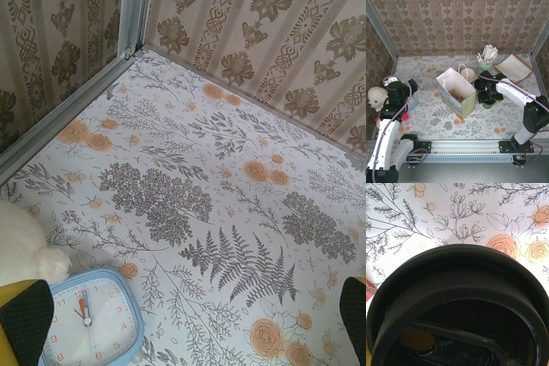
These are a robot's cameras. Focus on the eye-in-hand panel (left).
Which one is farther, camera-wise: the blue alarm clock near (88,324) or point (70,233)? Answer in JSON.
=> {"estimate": "point (70,233)"}
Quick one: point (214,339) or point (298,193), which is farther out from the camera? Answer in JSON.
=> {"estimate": "point (298,193)"}
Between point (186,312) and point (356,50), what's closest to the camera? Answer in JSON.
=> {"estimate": "point (186,312)"}
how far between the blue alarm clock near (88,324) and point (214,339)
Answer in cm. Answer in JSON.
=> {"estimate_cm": 13.6}
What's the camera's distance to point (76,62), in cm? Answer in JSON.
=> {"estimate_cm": 49.6}
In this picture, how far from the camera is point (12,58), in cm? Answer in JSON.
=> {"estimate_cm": 36.7}
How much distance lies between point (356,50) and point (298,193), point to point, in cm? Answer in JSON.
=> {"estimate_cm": 24.9}
